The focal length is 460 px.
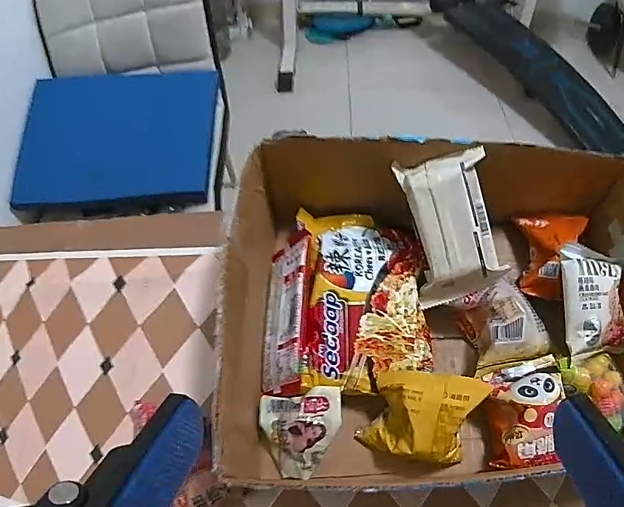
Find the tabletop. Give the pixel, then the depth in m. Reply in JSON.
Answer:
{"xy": [77, 312], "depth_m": 0.418}

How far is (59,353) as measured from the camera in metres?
0.396

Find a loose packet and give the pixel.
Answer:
(192, 494)

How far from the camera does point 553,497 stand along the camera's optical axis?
30.0 centimetres

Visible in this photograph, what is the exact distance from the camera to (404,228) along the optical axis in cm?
41.7

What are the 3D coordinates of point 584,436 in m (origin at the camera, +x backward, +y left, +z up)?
(-0.084, -0.061, -0.042)

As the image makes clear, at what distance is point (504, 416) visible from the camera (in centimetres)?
30.8

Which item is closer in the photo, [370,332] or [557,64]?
[370,332]

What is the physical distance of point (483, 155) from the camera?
33.9cm

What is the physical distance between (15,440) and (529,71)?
1.763 metres

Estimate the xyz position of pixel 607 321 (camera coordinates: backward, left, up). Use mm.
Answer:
(-311, -239, -56)

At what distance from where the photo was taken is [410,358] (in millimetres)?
339

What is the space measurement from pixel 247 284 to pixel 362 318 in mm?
92

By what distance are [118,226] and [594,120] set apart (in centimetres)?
160.6

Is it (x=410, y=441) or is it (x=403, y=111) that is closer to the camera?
(x=410, y=441)

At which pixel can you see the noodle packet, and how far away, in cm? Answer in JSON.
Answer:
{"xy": [354, 309], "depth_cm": 35.0}

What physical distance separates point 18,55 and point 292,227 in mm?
792

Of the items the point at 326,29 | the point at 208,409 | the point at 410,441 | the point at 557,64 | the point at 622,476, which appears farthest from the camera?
the point at 326,29

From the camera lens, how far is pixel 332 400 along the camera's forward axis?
0.321 metres

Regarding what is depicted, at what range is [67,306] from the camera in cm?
42.2
